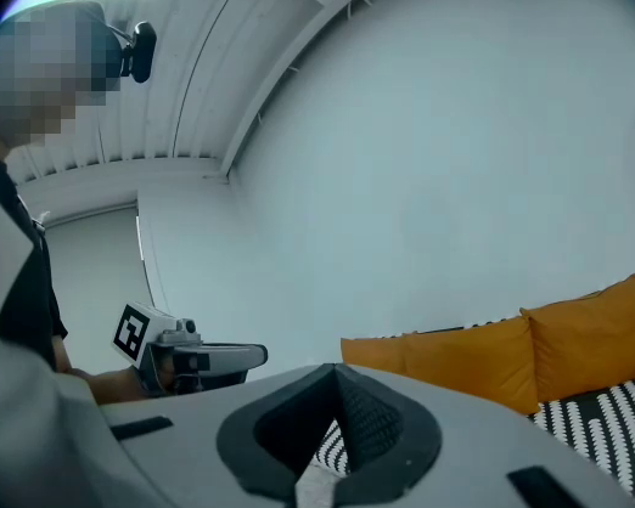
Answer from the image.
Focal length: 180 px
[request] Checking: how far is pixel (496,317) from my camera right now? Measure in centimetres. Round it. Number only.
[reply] 56
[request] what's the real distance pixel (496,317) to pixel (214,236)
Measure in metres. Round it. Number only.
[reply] 2.24
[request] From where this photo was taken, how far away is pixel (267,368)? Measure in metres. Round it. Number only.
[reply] 1.55
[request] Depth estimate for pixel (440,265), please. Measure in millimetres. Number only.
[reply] 743
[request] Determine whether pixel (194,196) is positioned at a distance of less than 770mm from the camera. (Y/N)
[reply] N
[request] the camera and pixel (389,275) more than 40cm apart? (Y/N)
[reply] Y
